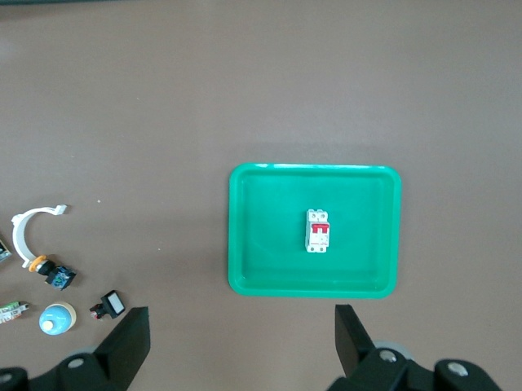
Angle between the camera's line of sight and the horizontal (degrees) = 85
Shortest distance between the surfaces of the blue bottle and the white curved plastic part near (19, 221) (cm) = 9.5
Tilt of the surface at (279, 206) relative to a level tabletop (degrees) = 0
